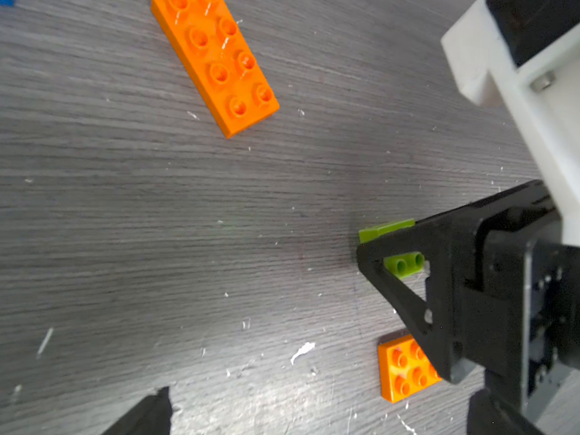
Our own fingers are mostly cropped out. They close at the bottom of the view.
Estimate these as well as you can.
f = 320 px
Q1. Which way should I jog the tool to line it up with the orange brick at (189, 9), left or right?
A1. left

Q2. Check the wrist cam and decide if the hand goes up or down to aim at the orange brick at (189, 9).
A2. up

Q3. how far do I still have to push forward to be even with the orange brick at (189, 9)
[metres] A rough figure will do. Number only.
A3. 0.11

